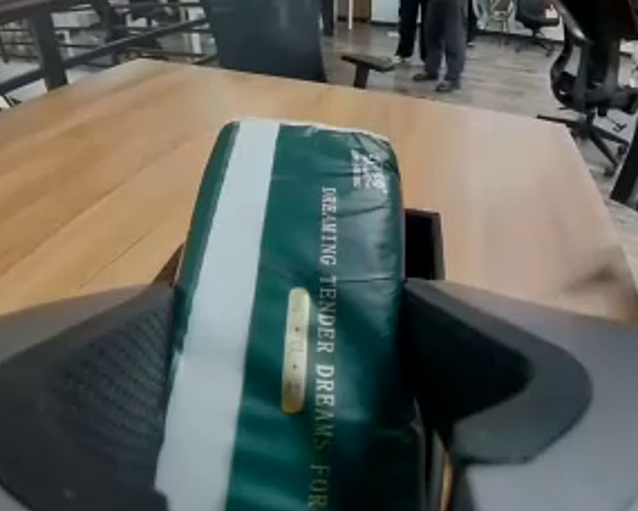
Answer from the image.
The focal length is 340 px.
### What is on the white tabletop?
The tabletop is not white; it's brown wood-coloured, with a packet above it.

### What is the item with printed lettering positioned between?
The two gripper fingers

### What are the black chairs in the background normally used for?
Sitting on

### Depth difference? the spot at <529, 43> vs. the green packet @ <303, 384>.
Estimated 140.9 in.

